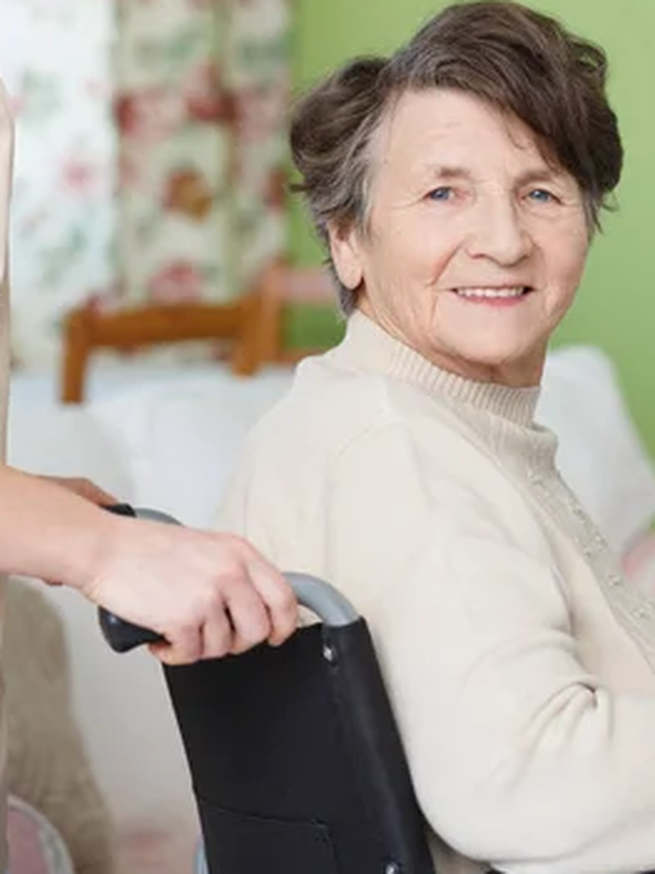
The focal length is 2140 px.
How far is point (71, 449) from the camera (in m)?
2.490
